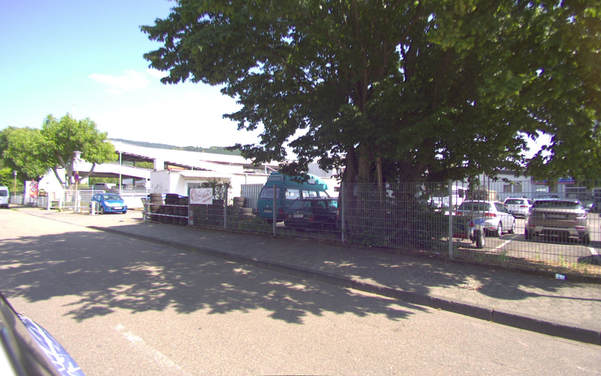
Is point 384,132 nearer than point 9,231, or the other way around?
point 384,132

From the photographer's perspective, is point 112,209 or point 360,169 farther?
point 112,209

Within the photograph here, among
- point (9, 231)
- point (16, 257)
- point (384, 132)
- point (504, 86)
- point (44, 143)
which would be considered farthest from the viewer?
point (44, 143)

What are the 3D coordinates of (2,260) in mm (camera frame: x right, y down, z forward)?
(-6511, 1588, 6924)

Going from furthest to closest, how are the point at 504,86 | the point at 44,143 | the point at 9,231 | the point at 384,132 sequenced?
the point at 44,143 > the point at 9,231 > the point at 384,132 > the point at 504,86

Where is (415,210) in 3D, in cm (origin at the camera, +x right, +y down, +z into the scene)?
(300, 56, 782)

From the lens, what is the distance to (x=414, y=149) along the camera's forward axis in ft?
24.3

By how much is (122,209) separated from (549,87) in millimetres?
24157

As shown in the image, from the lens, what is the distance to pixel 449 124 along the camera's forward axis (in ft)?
22.2

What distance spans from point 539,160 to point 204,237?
8.84 m

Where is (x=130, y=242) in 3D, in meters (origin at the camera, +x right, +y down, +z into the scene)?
(-5.33, 1.73, 10.09)

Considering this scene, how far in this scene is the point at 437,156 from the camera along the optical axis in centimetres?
724

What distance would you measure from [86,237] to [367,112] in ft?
34.7

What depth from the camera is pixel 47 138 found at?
32322mm

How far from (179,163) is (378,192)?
44.8 m

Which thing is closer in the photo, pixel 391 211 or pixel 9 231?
pixel 391 211

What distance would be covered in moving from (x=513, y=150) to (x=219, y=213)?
32.7 ft

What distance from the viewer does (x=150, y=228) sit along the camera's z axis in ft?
41.9

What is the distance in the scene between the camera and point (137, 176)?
44.0 meters

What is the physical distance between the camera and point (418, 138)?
20.7ft

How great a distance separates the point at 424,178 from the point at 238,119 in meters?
6.32

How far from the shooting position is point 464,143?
730 centimetres

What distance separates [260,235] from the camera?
973 cm
